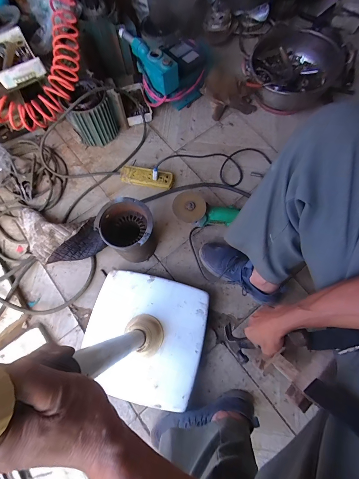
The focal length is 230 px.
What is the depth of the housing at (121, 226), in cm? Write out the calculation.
Edges: (128, 197), (128, 261)
Real size: about 18.9 cm
Apparent size = 261 - 197 = 64 px
Distance from the camera = focal length * real size / apparent size = 230 * 18.9 / 64 = 67.9 cm
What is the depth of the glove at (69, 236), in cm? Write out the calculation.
Edges: (23, 233), (106, 245)
Real size: about 26.7 cm
Apparent size = sqrt((106 - 23)^2 + (245 - 233)^2) = 84 px
Distance from the camera = focal length * real size / apparent size = 230 * 26.7 / 84 = 73.1 cm
